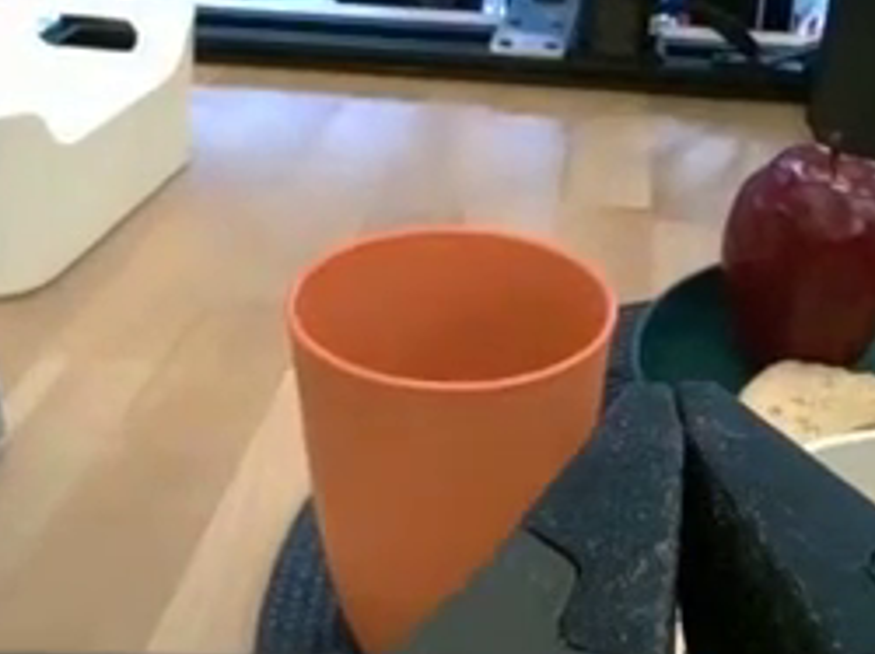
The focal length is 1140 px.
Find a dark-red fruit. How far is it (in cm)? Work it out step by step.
Location: (817, 239)
Edge pixels: (819, 145), (819, 361)
Size in pixels = 361 - 145 = 216 px
Physical size: about 7.8 cm
Distance = focal length * physical size / size in pixels = 1140 * 7.8 / 216 = 41.2 cm
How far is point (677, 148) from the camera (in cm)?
66.6
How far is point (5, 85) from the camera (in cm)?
62.1
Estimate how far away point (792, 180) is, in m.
0.395
